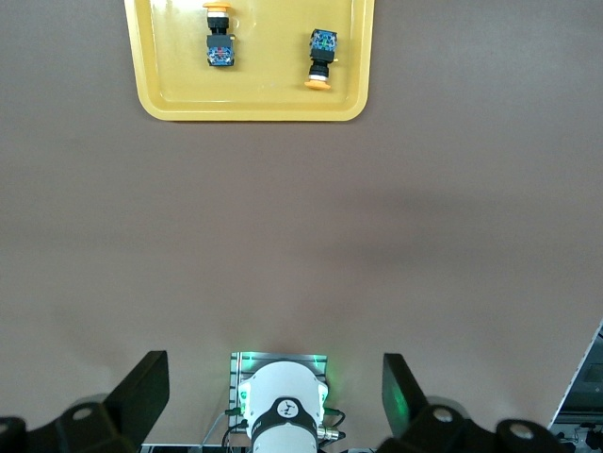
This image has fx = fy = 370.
In three-dimensional space, how far apart are the surface at (52, 115) and the surface at (220, 419) (inches)?
26.8 inches
What's the z-distance of the surface at (34, 37) from the camera (inches)?
20.1 inches
What's the camera depth reading for the surface at (101, 231) (inches)?
24.6 inches
What's the distance to the surface at (49, 128) from the camera position (inches)?
21.9 inches
Need depth of the surface at (52, 115) from the camera. Use inches.
21.7 inches
What depth would a depth sensor at the camera report for the surface at (562, 337) (inches)?
30.9 inches
I need the actual distance from the surface at (49, 128) to the surface at (549, 331), not the on-screen one. Use inches.
40.1 inches
